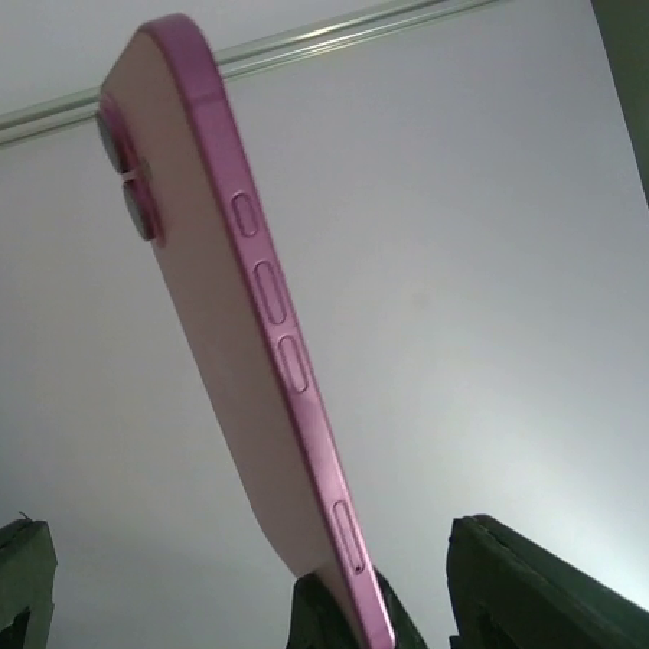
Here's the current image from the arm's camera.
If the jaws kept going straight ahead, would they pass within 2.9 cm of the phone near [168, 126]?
nope
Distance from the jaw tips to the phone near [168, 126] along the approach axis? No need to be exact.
3 cm
